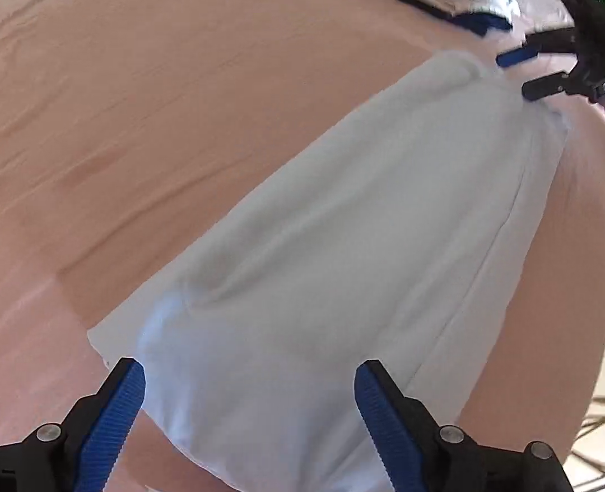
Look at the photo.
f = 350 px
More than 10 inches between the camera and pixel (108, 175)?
No.
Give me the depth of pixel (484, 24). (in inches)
15.0 inches.
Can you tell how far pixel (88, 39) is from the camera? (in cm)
27.9 centimetres.
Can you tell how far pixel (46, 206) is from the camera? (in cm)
18.2 centimetres.
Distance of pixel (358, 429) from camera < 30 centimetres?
Yes.
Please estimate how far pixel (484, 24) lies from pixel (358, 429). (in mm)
536 millimetres.
